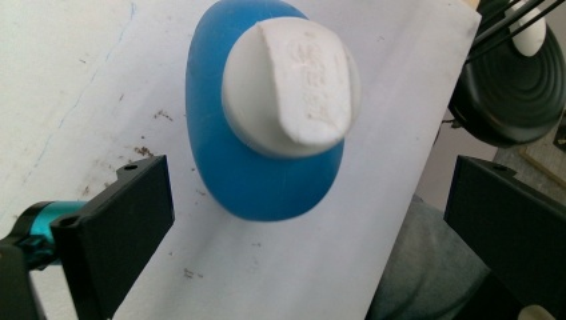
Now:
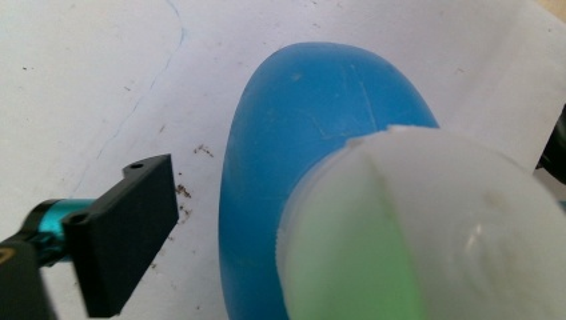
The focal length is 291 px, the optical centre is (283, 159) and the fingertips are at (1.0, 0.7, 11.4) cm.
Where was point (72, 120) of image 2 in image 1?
[29, 92]
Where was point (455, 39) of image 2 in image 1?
[376, 12]
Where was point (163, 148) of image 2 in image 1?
[124, 115]
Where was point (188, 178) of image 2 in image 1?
[151, 140]
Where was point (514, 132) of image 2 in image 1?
[427, 88]
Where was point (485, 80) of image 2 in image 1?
[402, 46]
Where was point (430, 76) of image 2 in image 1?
[358, 44]
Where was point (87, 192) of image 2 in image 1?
[52, 159]
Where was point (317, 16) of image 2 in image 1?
out of view
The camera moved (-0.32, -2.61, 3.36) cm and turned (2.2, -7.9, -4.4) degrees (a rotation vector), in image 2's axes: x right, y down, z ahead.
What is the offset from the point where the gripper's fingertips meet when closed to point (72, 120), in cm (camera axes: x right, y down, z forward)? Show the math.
In image 1: (29, 92)
Lens distortion: small
With the camera's turn undone = (29, 92) rotated by (-2.2, 7.9, 4.4) degrees = (99, 94)
Shift in x = 99 - 72 = 27 px
Pixels from centre = 99 - 283 = -184 px
Depth = (focal length * move right - pixels from centre * move ahead) / shift = (291 * (-0.32) - (-184) * 3.36) / 27 = (-93.12 - (-618.24)) / 27 = 525.12 / 27 = 19.4 cm
Right of the camera: about -14.2 cm
Down from the camera: about -2.7 cm
Offset = (right, down, depth) - fingertips = (-14.2, -2.7, 19.4) - (1.0, 0.7, 11.4) = (-15.2, -3.4, 8.0) cm
Between the fingers? no
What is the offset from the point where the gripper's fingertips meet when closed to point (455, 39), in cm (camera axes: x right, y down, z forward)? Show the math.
In image 1: (376, 12)
Lens distortion: small, but the shift is too small to rely on once the turn is undone
Depth: about 24.7 cm
Right of the camera: about 14.8 cm
Down from the camera: about -10.4 cm
Offset = (right, down, depth) - fingertips = (14.8, -10.4, 24.7) - (1.0, 0.7, 11.4) = (13.8, -11.1, 13.3) cm
Between the fingers? no
